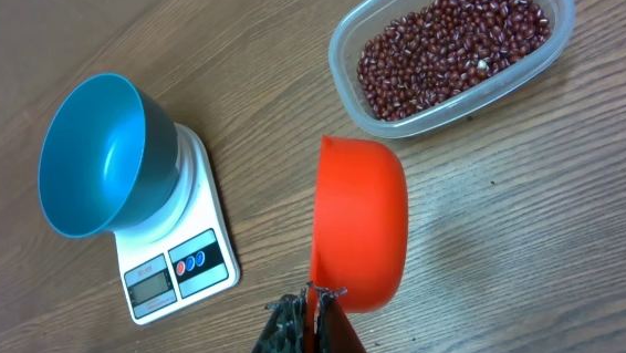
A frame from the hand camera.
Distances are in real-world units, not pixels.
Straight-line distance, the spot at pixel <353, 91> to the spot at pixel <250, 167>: 15.8 cm.
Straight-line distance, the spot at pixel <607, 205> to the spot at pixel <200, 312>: 37.6 cm.
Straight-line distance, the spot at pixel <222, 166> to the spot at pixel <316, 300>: 34.0 cm.
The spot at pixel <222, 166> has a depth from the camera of 41.0 cm.
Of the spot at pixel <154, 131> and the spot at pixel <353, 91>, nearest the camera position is the spot at pixel <353, 91>.
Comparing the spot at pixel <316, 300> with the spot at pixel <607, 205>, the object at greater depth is the spot at pixel <607, 205>.
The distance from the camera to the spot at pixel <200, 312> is 38.3 cm.
